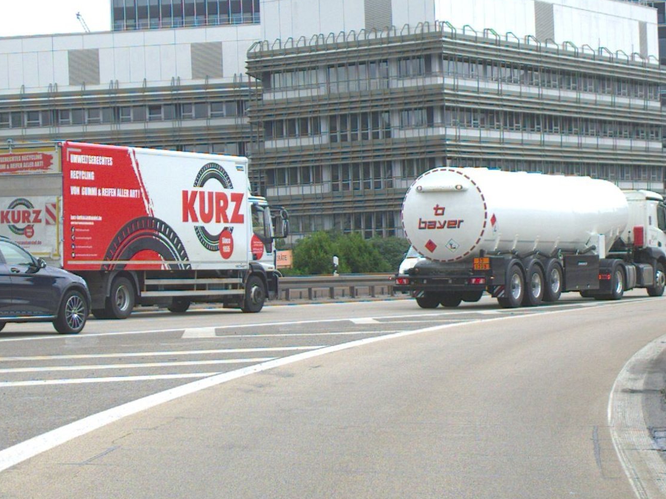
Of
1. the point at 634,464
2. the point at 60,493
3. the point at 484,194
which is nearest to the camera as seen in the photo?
the point at 60,493

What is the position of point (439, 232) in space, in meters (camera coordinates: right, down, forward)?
(2.48, -0.39, 48.25)

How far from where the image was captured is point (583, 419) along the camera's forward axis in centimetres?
1770

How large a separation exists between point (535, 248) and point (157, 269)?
467 inches

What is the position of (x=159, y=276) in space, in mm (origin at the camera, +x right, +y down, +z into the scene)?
(-3735, 575, 44193)

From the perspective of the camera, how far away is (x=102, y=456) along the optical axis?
47.1 ft

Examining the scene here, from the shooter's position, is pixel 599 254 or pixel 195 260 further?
pixel 599 254

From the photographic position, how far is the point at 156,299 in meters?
43.0

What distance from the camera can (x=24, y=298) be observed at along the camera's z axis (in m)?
31.8

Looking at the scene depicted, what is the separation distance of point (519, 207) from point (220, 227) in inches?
326

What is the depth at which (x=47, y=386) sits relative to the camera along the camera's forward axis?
826 inches

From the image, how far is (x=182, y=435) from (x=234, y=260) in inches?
1154

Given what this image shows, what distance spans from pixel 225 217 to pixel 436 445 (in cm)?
2983

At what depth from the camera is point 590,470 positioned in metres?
13.9

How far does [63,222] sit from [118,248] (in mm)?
1957

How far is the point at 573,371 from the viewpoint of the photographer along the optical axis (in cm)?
2399

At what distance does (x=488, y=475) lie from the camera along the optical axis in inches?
531

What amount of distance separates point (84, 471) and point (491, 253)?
35.1 metres

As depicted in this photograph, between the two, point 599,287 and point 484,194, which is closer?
point 484,194

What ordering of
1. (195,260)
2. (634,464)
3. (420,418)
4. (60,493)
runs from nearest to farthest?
(60,493)
(634,464)
(420,418)
(195,260)

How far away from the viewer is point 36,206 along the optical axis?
39.3m

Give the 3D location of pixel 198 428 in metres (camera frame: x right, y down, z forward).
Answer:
(-1.09, 1.43, 16.51)

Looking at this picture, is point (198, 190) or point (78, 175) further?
point (198, 190)
